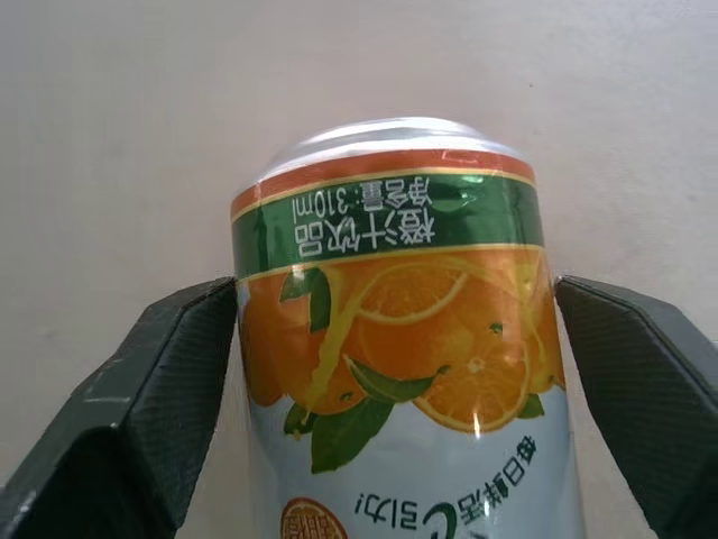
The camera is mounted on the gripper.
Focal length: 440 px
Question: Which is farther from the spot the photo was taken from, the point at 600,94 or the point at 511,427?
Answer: The point at 600,94.

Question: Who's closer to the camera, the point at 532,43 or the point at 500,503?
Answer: The point at 500,503.

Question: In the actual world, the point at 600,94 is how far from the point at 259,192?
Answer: 111 mm.

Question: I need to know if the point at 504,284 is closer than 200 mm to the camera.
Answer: Yes.

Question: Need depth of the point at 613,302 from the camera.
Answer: 79 mm.

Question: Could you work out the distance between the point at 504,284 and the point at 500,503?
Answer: 35 mm.

